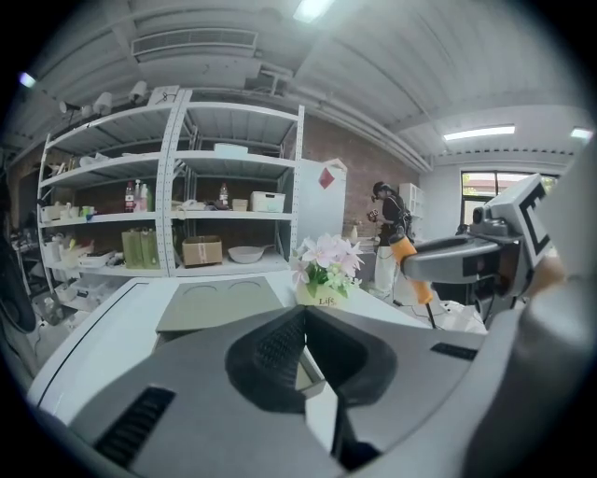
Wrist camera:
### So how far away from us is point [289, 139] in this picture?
Point [289, 139] has a depth from the camera of 1581 mm.

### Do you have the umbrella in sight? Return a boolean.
false

